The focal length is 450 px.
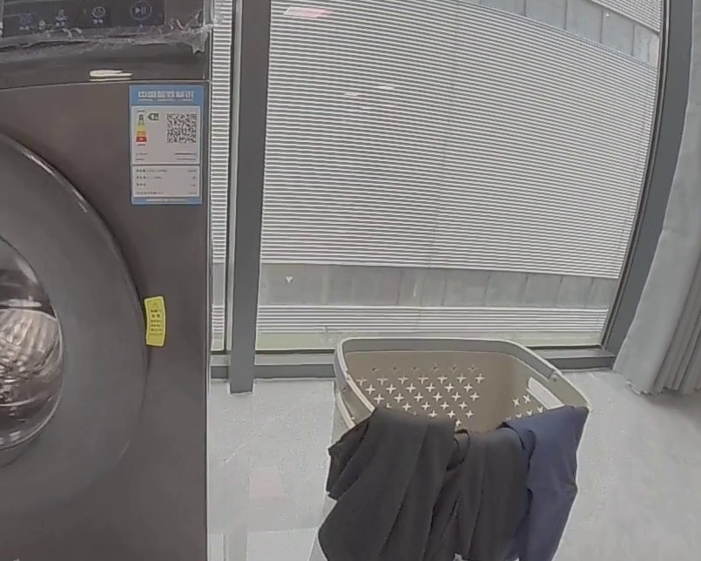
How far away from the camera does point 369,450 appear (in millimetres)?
551

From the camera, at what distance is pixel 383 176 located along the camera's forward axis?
1.315m

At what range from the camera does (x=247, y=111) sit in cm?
99.3

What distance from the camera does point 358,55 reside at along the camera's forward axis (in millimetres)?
1192

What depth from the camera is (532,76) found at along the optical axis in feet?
4.510

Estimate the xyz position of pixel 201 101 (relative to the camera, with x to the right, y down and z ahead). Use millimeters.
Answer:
(-127, -166, 387)

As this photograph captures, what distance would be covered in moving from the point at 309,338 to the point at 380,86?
0.755 m

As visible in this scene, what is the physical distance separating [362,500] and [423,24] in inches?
47.78

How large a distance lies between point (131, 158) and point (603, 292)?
1.817m

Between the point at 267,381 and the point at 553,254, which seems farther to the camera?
the point at 553,254

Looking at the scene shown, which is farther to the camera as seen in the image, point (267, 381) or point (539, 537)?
point (267, 381)

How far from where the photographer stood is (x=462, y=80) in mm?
1307

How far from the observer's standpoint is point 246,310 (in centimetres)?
112.9

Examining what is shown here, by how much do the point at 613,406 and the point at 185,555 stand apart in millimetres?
1438

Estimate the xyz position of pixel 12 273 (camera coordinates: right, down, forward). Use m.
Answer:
(-0.346, -0.017, 0.388)

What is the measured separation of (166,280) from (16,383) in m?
0.242

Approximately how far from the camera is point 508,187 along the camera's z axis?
1.460 meters

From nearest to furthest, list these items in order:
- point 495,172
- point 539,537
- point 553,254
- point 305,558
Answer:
point 539,537, point 305,558, point 495,172, point 553,254

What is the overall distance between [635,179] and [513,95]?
2.118 feet

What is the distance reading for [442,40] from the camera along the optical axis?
4.111 feet

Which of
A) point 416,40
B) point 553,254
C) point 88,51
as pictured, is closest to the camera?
point 88,51

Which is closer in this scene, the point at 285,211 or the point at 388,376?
the point at 388,376

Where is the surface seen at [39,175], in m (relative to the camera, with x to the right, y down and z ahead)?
(-0.255, -0.098, 0.323)
